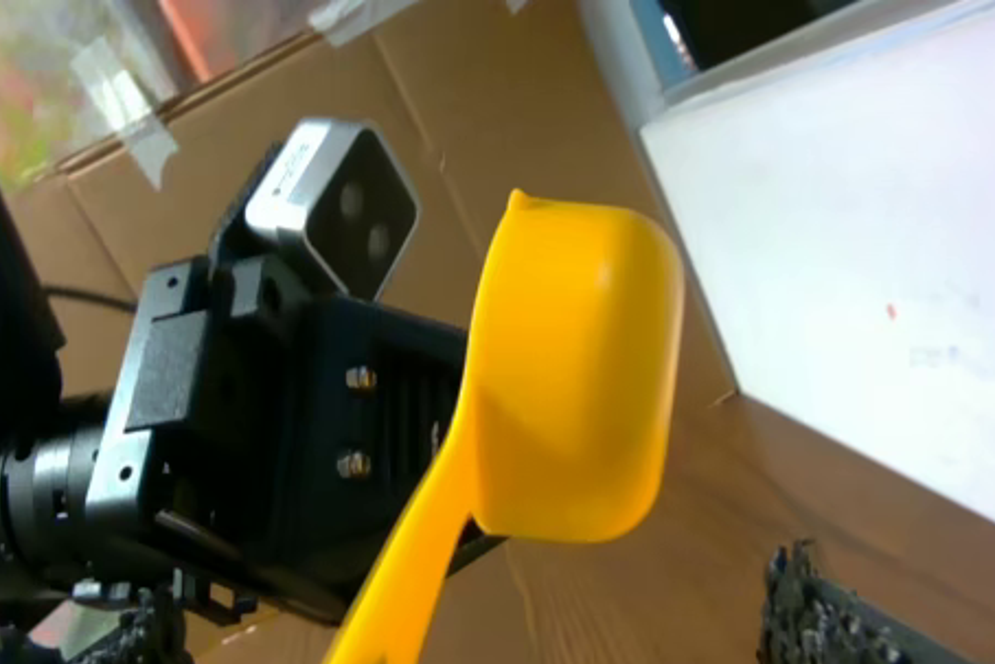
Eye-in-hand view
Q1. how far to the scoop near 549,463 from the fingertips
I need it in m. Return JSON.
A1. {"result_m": 0.037}

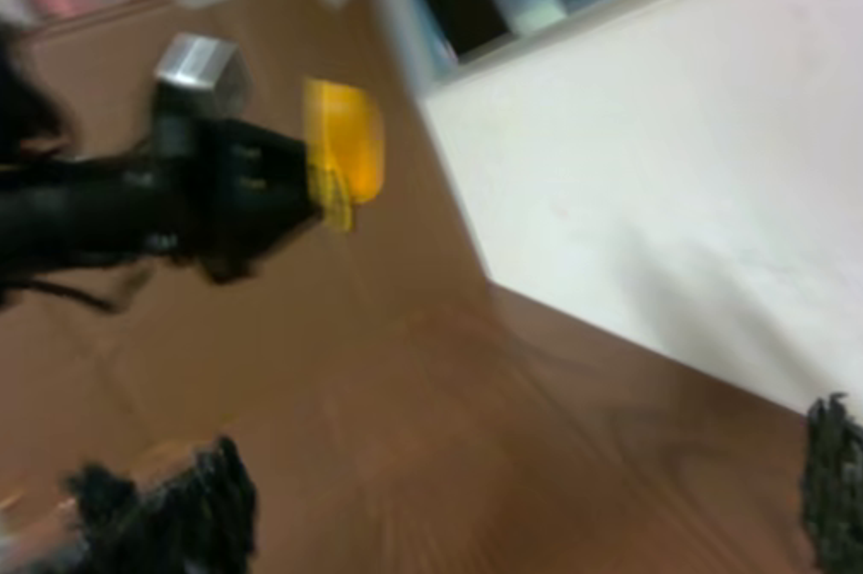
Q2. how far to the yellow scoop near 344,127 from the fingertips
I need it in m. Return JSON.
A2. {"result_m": 0.228}

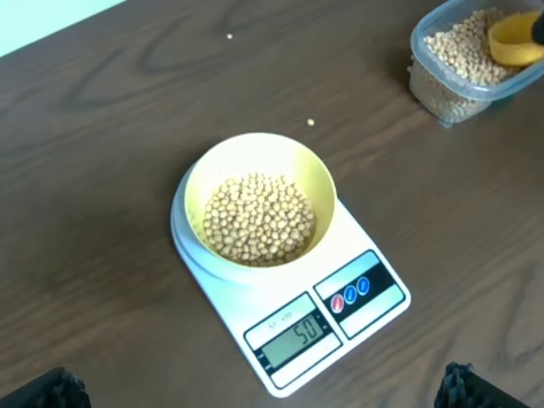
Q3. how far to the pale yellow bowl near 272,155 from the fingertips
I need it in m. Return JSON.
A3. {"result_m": 0.305}

